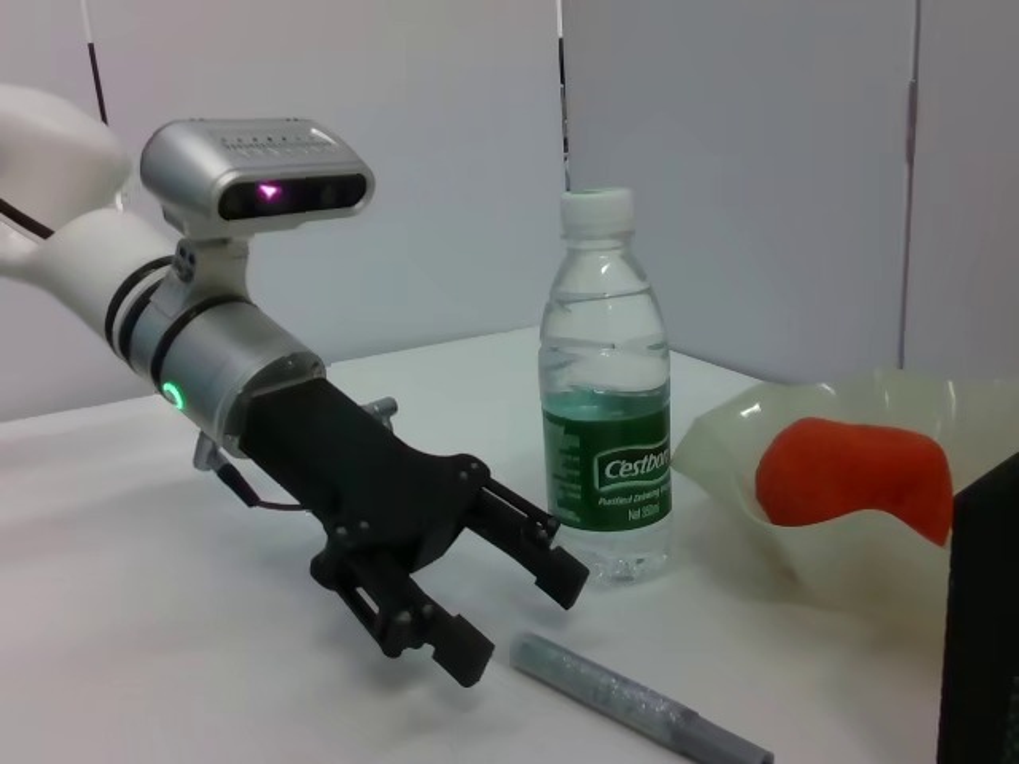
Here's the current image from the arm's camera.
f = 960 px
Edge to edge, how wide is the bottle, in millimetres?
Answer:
57
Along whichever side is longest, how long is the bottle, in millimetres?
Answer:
177
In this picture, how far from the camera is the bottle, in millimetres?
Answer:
415
